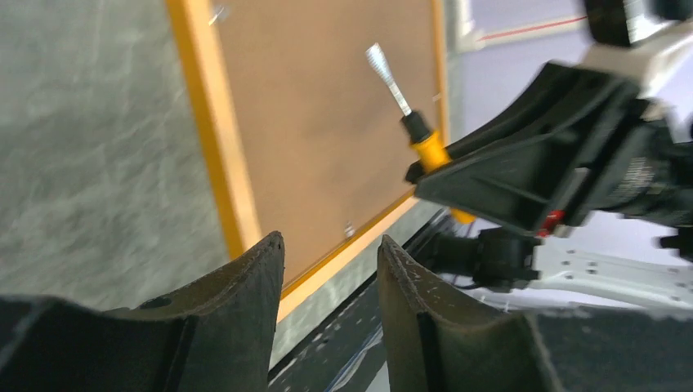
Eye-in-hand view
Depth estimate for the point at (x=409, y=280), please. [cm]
It's 9.4 centimeters away.

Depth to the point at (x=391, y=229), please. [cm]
About 45.0 centimeters from the camera.

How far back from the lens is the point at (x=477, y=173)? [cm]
Approximately 21.1 centimeters.

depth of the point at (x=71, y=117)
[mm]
Looks like 159 millimeters.

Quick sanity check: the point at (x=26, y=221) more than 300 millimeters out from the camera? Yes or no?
no

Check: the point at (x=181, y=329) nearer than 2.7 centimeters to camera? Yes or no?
no

